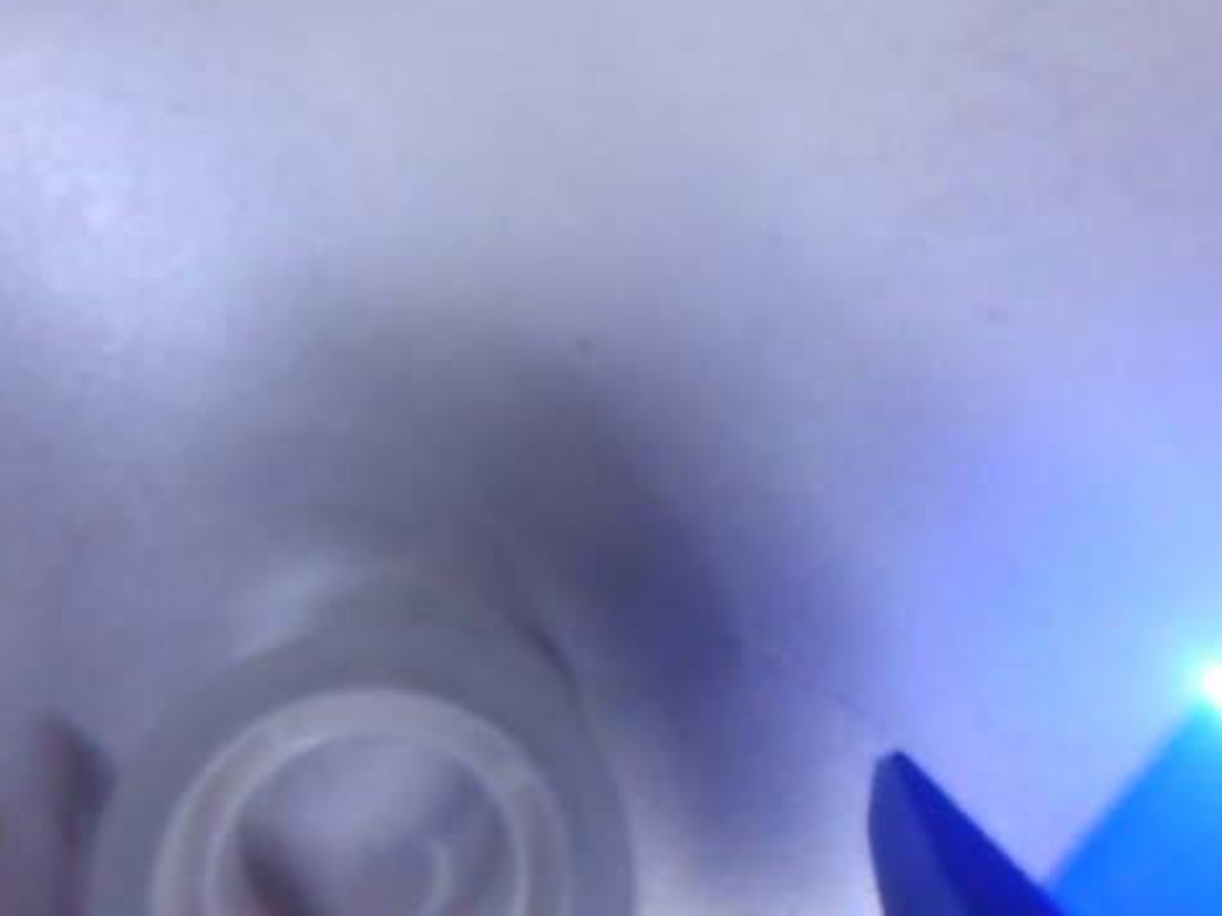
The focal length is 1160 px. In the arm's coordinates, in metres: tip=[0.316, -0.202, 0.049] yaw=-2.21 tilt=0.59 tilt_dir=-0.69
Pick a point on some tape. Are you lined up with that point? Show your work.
Tape: pixel (366, 806)
Spot straight below the gripper: (436, 694)
Error right in the image ≈ -0.007 m
Error up in the image ≈ -0.011 m
Image right, in the arm's axes = (cos(yaw), sin(yaw)) = (cos(-2.21), sin(-2.21)) = (-0.597, -0.803)
Image up, in the arm's axes = (-sin(yaw), cos(yaw)) = (0.803, -0.597)
Move = error right · image right + error up · image up = -0.007 · (-0.597, -0.803) + (-0.011) · (0.803, -0.597) = (-0.005, 0.012) m
New position = tip + move = (0.316, -0.202) + (-0.005, 0.012) = (0.311, -0.190) m
Length of the move = √((-0.005)² + 0.012²) = 0.013 m
Lined up (within 0.02 m)? 0.013 < 0.02, so yes
